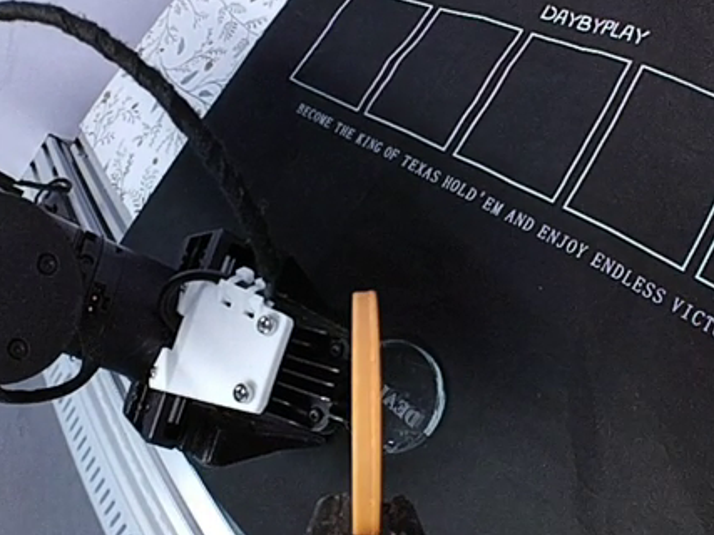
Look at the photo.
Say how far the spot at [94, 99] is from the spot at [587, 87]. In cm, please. Straight line: 61.3 cm.
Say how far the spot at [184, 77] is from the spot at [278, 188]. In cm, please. Straight line: 21.3 cm.
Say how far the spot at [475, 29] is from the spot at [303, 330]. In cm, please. Straight line: 25.0 cm.
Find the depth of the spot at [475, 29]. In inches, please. Maybe 13.5 in.
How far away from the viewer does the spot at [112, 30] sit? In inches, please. 24.6 in, roughly.
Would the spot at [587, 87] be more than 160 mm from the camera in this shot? Yes.
